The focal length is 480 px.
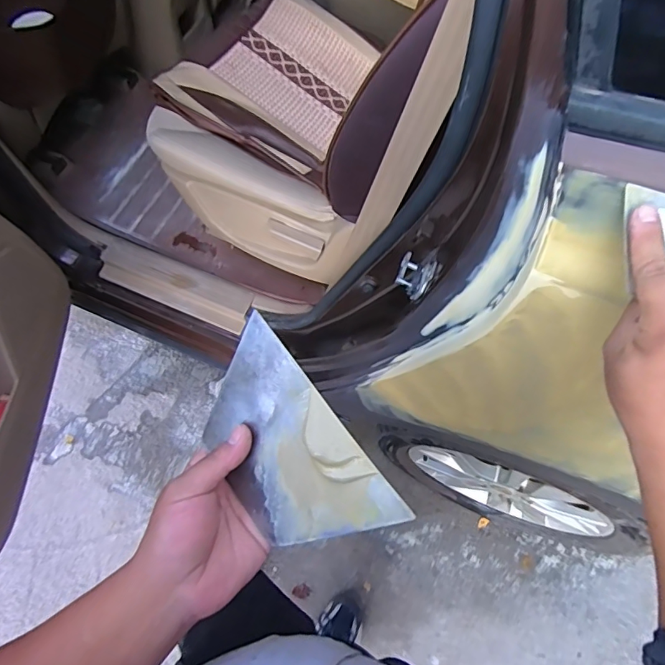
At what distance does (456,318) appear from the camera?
0.54 m

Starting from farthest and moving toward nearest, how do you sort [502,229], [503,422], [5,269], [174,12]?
[174,12], [5,269], [503,422], [502,229]

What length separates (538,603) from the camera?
48.44 inches

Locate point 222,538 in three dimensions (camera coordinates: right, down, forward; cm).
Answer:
(-8.0, 15.0, 34.7)

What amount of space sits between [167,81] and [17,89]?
399 mm

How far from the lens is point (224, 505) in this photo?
1.210 ft

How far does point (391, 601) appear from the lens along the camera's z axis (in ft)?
4.03

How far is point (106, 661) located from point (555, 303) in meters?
0.43

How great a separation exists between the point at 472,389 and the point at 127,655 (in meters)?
0.43

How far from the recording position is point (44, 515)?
1348 millimetres

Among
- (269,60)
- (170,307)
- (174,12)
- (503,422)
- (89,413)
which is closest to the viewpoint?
(503,422)

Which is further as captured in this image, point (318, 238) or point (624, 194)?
point (318, 238)

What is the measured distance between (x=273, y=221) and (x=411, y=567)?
0.95 metres

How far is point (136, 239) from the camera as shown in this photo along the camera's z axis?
1.22m

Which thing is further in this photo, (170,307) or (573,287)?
(170,307)

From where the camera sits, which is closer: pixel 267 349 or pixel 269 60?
pixel 267 349

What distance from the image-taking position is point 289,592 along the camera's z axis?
1252mm

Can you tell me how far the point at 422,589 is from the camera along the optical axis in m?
1.24

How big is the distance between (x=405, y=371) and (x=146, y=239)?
3.000ft

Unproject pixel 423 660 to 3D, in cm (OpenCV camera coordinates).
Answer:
(22.5, 80.9, 117.6)

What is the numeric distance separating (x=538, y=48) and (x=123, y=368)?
1477mm

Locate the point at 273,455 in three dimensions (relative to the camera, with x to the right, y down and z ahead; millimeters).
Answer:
(-44, 92, 355)

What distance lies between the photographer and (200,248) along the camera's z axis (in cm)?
123.5
